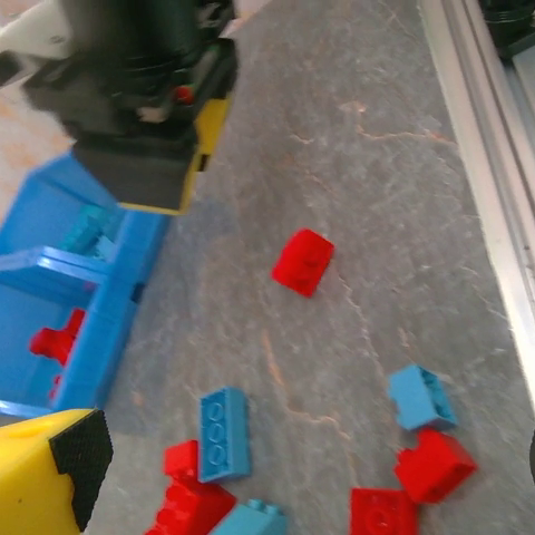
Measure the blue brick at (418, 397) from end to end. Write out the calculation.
Real span ≈ 3.3 cm
Opposite edges: (408, 367), (429, 426)
Span in the image = sqrt((429 - 408)^2 + (426 - 367)^2) = 63 px
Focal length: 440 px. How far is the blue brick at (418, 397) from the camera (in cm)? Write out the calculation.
Depth = focal length * real span / span in the image = 440 * 3.3 / 63 = 23.0 cm
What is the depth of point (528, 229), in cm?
27.5
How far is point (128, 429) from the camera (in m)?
0.426
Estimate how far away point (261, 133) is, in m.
0.506
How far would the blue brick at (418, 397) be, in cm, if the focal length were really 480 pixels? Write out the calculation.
Depth = focal length * real span / span in the image = 480 * 3.3 / 63 = 25.1 cm
